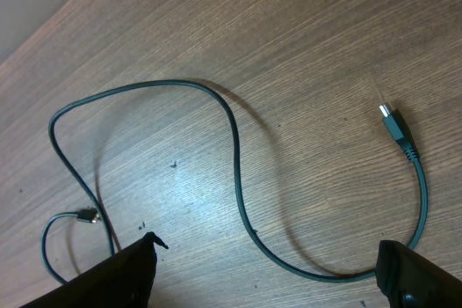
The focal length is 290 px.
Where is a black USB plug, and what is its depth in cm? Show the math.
Position in the image: (394, 123)
Opposite edges: (384, 104), (416, 160)
Apparent size = sqrt((416 - 384)**2 + (160 - 104)**2) = 64 px
Actual size ~ 5.2 cm
Depth = focal length * actual size / apparent size = 290 * 5.2 / 64 = 23.6 cm
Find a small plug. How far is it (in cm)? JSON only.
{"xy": [89, 215], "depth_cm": 36.7}
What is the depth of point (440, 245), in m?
0.228
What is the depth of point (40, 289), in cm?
40.5
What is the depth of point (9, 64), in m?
0.429
